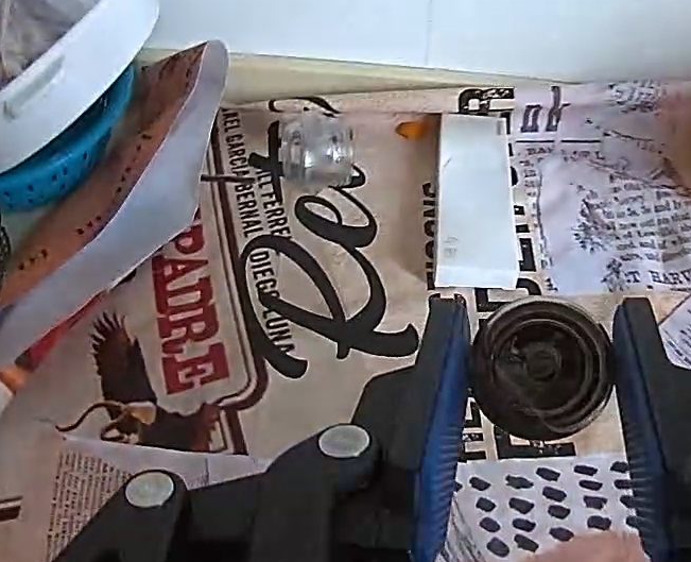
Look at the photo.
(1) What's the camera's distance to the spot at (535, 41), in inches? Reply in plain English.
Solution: Roughly 17.1 inches.
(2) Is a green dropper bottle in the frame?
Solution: No.
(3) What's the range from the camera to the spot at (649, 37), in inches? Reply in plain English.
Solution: Approximately 16.2 inches.
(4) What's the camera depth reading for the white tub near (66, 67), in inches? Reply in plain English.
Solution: Depth: 13.1 inches.
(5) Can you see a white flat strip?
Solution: Yes.
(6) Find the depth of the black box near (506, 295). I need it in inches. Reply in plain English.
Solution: I can't find the black box in this picture.
